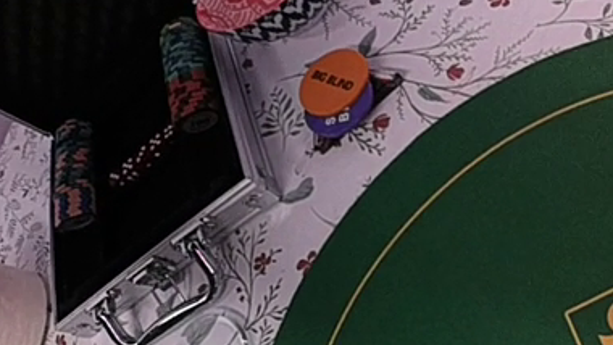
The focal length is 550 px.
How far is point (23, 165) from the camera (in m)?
0.548
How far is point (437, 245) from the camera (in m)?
0.277
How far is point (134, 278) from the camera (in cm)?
33.6
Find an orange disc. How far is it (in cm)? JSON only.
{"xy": [333, 84], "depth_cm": 32.5}
